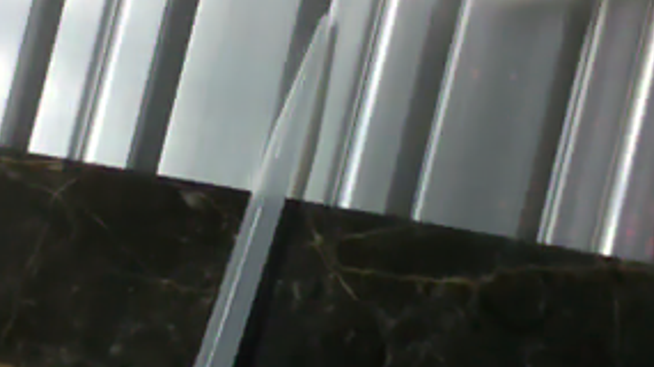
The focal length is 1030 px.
range to point (x=81, y=193): 310 millimetres
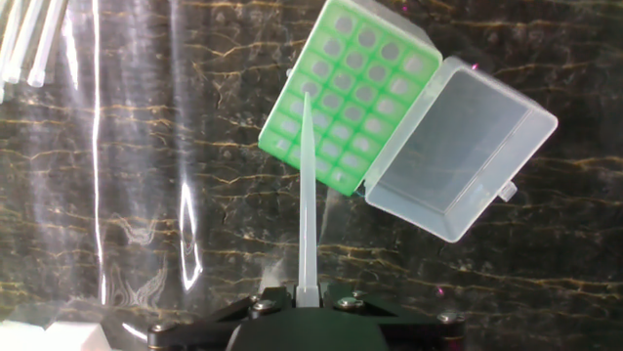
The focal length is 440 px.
range to point (x=357, y=284): 546 millimetres
